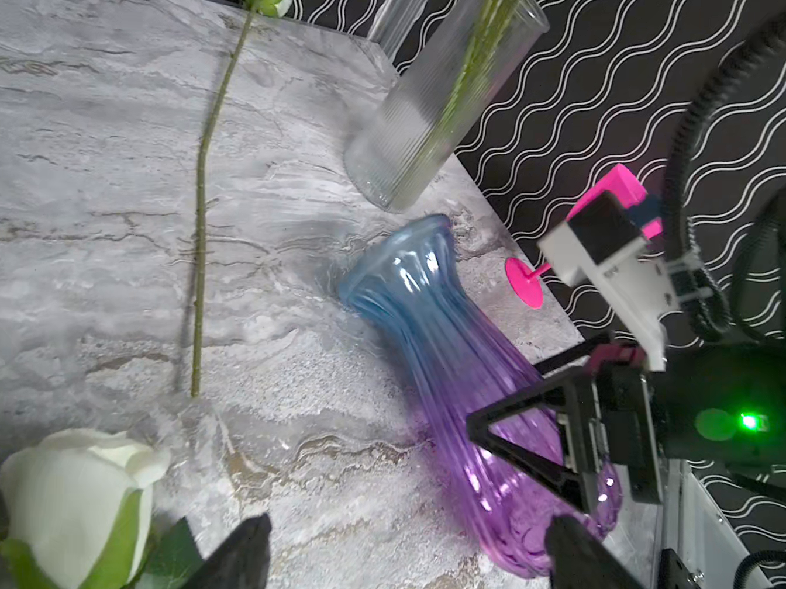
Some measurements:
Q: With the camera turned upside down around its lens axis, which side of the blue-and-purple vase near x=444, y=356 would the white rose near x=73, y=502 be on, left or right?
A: right
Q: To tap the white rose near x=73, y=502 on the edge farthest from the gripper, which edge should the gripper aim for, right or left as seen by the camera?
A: left
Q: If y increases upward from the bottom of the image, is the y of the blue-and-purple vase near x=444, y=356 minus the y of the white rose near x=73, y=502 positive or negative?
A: positive
